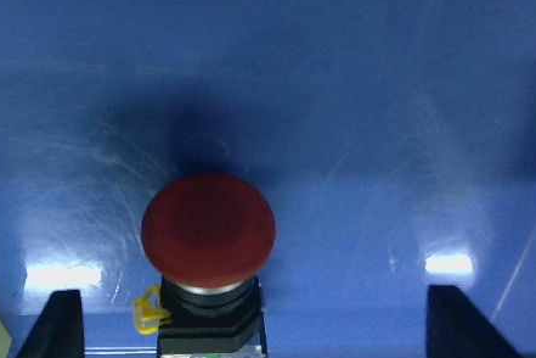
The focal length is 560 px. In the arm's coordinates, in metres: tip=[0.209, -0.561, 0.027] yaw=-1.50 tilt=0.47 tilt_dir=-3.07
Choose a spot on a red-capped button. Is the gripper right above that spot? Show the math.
Red-capped button: pixel (209, 227)
Where the gripper would land: (249, 291)
Error right in the image ≈ -0.011 m
Error up in the image ≈ 0.020 m
Image right, in the arm's axes = (cos(yaw), sin(yaw)) = (cos(-1.50), sin(-1.50)) = (0.071, -0.997)
Image up, in the arm's axes = (-sin(yaw), cos(yaw)) = (0.997, 0.071)
Move = error right · image right + error up · image up = -0.011 · (0.071, -0.997) + 0.020 · (0.997, 0.071) = (0.019, 0.012) m
Target = tip + move = (0.209, -0.561) + (0.019, 0.012) = (0.228, -0.549) m
Length of the move = √(0.019² + 0.012²) = 0.022 m
Lined up (within 0.02 m)? 0.022 ≥ 0.02, so no
